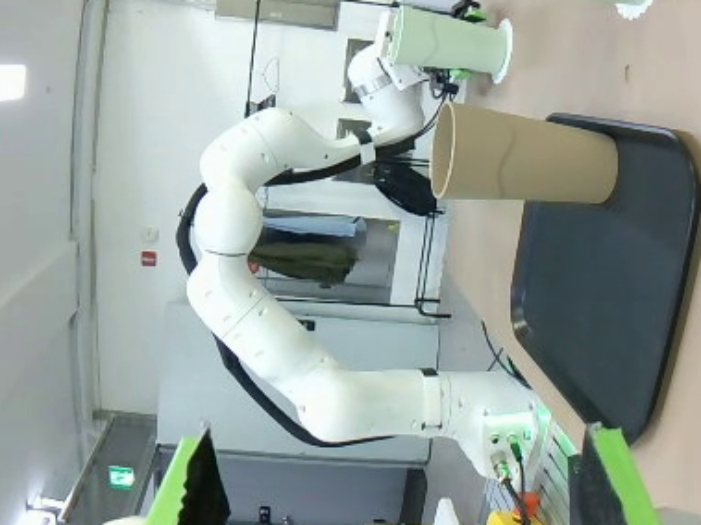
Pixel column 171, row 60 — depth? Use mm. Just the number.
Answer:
4127
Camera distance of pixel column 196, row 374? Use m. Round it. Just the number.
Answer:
4.52
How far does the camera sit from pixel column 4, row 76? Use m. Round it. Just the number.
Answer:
2.93
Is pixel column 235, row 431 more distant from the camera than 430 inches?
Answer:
no
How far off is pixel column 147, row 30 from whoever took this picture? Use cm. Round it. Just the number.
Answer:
407
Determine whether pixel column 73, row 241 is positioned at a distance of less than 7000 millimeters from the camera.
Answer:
yes
